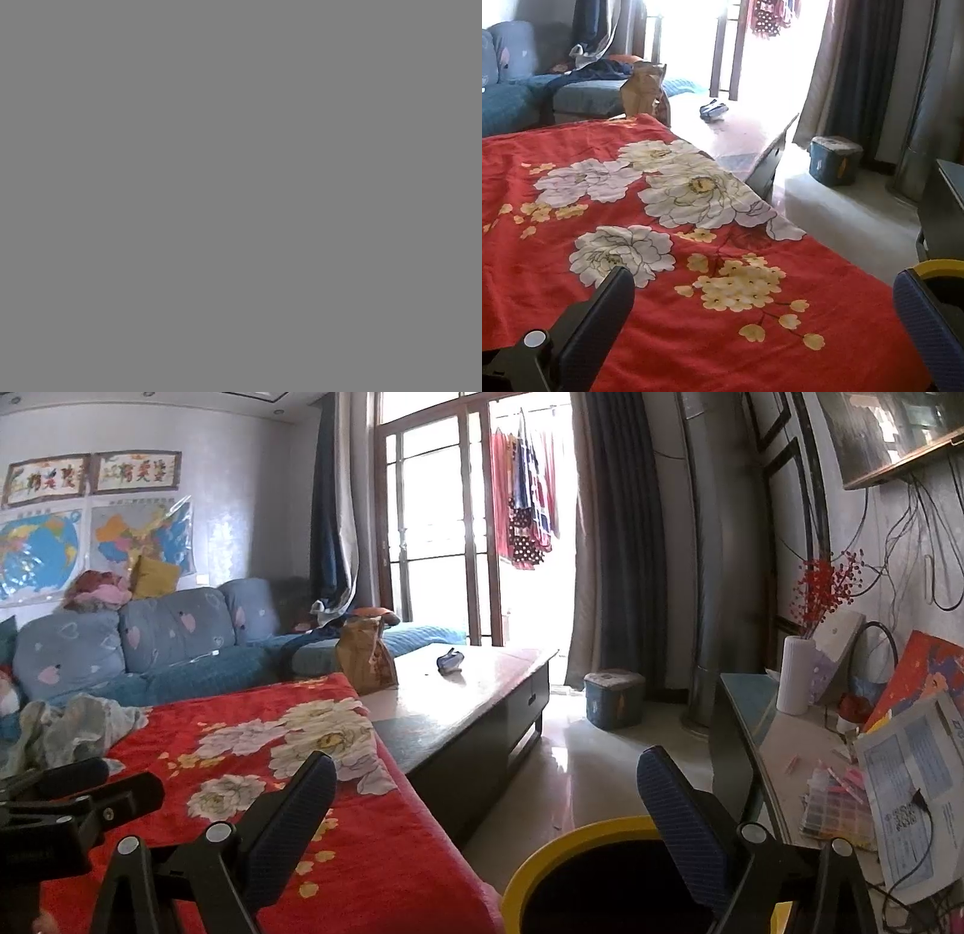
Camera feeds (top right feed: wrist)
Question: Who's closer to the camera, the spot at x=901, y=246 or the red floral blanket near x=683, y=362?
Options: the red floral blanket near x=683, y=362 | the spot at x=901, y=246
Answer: the red floral blanket near x=683, y=362

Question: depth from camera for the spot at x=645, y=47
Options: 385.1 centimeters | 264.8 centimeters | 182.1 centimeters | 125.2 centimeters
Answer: 264.8 centimeters

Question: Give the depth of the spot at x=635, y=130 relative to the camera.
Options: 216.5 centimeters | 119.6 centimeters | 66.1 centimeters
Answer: 66.1 centimeters

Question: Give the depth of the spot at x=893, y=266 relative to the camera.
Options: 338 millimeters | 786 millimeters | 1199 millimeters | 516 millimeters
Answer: 1199 millimeters

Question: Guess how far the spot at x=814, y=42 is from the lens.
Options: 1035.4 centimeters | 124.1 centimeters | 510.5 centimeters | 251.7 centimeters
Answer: 251.7 centimeters

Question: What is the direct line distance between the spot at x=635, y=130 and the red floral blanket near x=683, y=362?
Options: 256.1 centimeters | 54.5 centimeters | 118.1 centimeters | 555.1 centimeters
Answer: 54.5 centimeters

